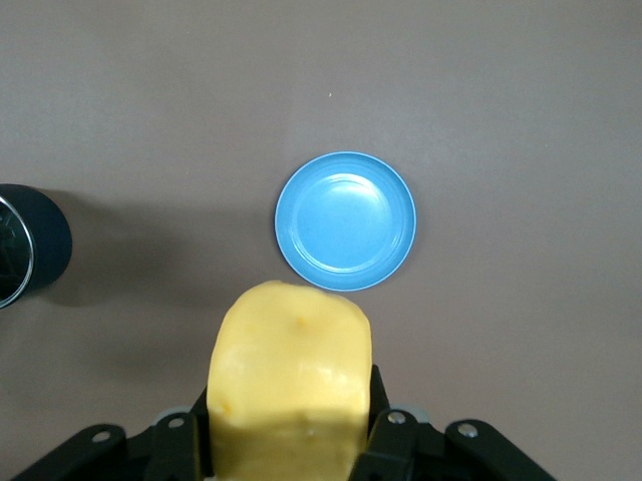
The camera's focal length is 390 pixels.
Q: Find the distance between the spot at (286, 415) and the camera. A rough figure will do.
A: 113 mm
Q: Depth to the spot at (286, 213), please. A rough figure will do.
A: 553 mm
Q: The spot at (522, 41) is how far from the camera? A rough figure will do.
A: 523 mm
